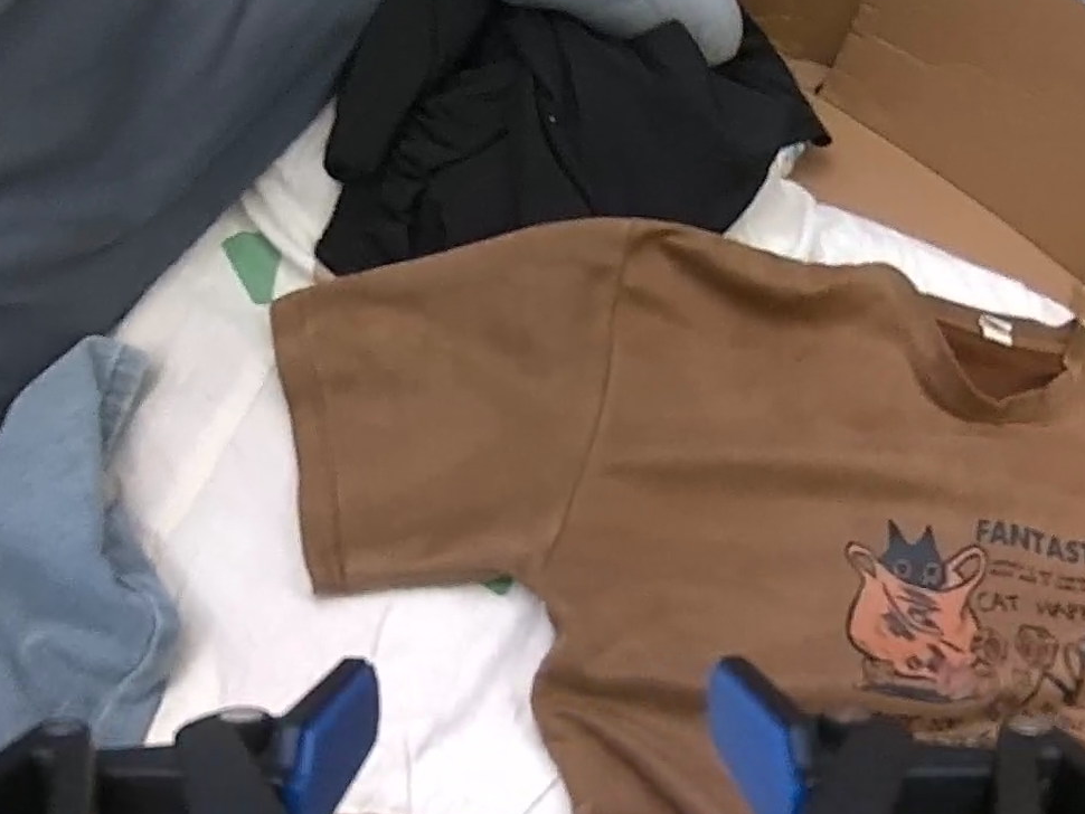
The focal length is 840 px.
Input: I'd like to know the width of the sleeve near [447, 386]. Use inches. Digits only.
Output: 6.2
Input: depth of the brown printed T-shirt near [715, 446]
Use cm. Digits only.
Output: 42.8
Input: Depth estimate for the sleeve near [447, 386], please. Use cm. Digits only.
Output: 41.5
